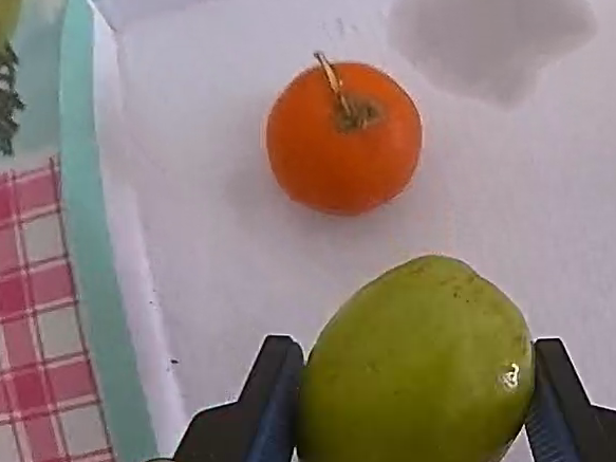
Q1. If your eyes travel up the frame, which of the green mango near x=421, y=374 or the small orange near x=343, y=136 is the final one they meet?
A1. the small orange

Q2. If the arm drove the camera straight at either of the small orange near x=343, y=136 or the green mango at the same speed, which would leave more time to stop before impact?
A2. the small orange

